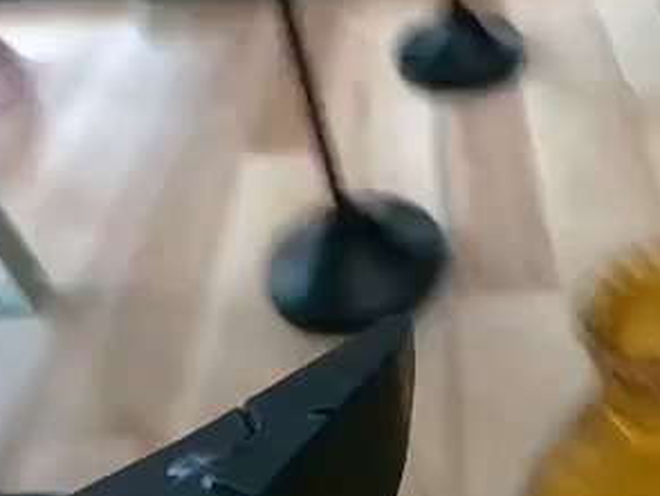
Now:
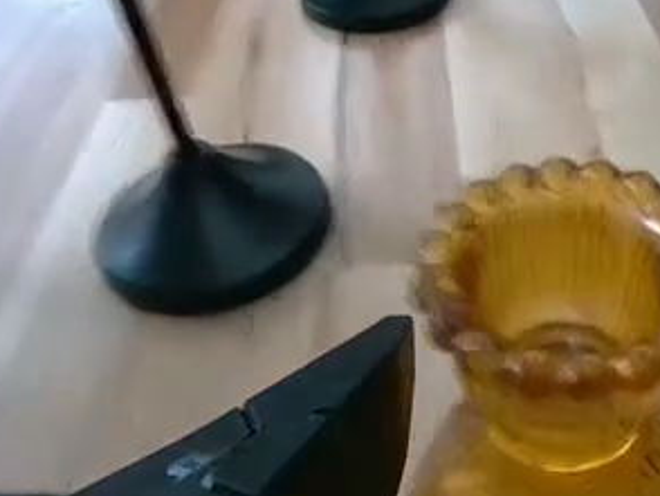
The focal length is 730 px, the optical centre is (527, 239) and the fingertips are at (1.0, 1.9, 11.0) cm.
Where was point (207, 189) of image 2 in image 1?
[352, 233]
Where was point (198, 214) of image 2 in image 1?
[345, 253]
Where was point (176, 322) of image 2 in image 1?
[331, 338]
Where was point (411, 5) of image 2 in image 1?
[493, 66]
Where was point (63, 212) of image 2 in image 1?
[231, 251]
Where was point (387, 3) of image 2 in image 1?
[473, 65]
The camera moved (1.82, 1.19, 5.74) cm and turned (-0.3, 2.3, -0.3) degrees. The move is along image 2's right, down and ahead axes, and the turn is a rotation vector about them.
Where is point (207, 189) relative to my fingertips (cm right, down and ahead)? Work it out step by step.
Match in image 1: (352, 233)
Lens distortion: small
Without the rotation = (352, 233) rotated by (0.3, -2.3, 0.3) degrees = (321, 228)
Disparity in x = 321 − 207 = 114 px
Pixels from centre = 321 − 527 = -206 px
Depth = (focal length × move right − pixels from centre × move ahead) ÷ disparity = (730 × 1.82 − (-206) × 5.74) ÷ 114 = (1328.6 − (-1182.44)) ÷ 114 = 2511.04 ÷ 114 = 22.0 cm
Right of the camera = (x − centre x) × depth ÷ focal length = (207 − 527) × 22.0 ÷ 730 = -9.6 cm
Down from the camera = (y − centre y) × depth ÷ focal length = (189 − 239) × 22.0 ÷ 730 = -1.5 cm
From the fingertips = (right, down, depth) − fingertips = (-9.6, -1.5, 22.0) − (1.0, 1.9, 11.0) = (-10.6, -3.4, 11.0) cm
Would the fingertips close on that exact spot? no
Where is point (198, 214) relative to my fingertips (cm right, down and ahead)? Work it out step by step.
Match in image 1: (345, 253)
Lens distortion: small
Without the rotation = (345, 253) rotated by (0.3, -2.3, 0.3) degrees = (313, 248)
Disparity in x = 313 − 198 = 115 px
Pixels from centre = 313 − 527 = -214 px
Depth = (focal length × move right − pixels from centre × move ahead) ÷ disparity = (730 × 1.82 − (-214) × 5.74) ÷ 115 = (1328.6 − (-1228.36)) ÷ 115 = 2556.96 ÷ 115 = 22.2 cm
Right of the camera = (x − centre x) × depth ÷ focal length = (198 − 527) × 22.2 ÷ 730 = -10.0 cm
Down from the camera = (y − centre y) × depth ÷ focal length = (214 − 239) × 22.2 ÷ 730 = -0.8 cm
From the fingertips = (right, down, depth) − fingertips = (-10.0, -0.8, 22.2) − (1.0, 1.9, 11.0) = (-11.0, -2.7, 11.2) cm
Would the fingertips close on that exact spot? no
